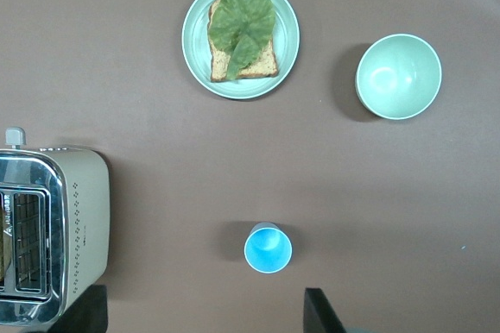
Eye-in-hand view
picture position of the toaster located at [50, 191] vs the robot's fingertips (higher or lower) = Higher
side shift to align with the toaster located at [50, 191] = Left 22.8 cm
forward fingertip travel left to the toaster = 28.6 cm
